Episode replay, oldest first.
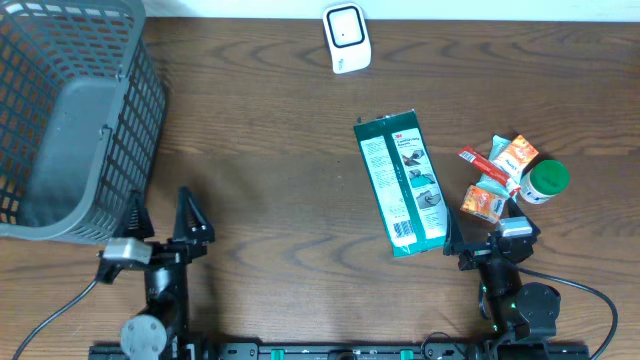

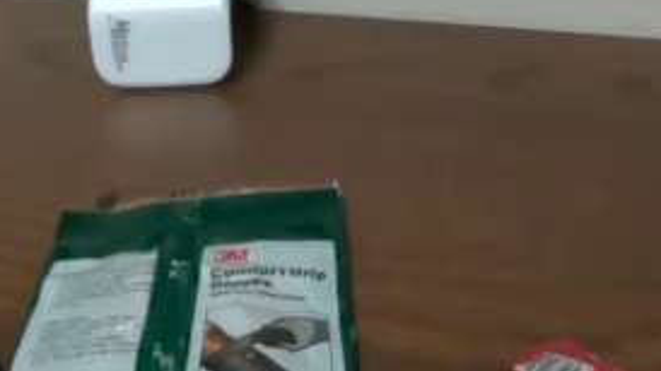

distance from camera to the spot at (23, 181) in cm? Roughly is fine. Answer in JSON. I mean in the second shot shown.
{"answer_cm": 44}
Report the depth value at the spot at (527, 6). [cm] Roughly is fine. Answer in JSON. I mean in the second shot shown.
{"answer_cm": 59}
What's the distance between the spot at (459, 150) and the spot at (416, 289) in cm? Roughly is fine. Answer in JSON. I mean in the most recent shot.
{"answer_cm": 12}
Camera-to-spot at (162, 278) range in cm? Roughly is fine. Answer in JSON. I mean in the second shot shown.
{"answer_cm": 37}
